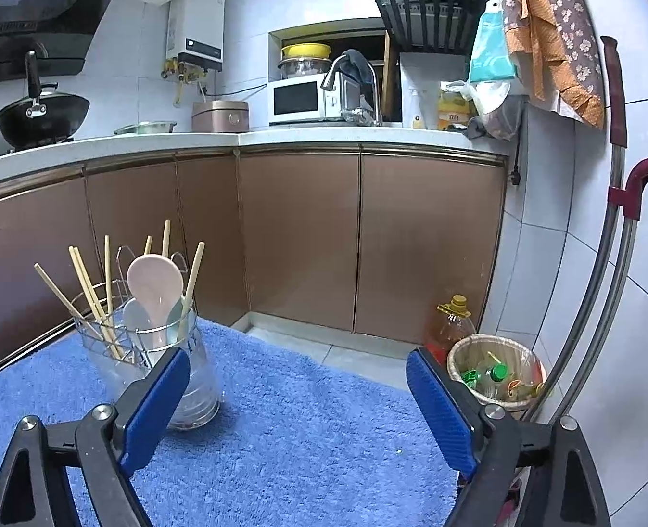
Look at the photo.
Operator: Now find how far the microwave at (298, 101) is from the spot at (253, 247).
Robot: 32.4 in
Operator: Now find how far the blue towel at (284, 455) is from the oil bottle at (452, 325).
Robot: 26.9 in
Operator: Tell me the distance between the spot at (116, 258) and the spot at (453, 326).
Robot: 36.0 in
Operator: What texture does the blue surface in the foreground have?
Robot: Fuzzy, like a plush towel
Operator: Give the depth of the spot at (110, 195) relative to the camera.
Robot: 21.4 in
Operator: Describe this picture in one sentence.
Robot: A gripper with blue pads is in a kitchen with brown cabinets, where a holder of chopsticks and a pale pink spoon stands on a fuzzy blue surface.
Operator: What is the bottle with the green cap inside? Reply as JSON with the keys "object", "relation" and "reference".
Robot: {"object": "bottle with green cap", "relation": "in", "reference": "trash bin"}
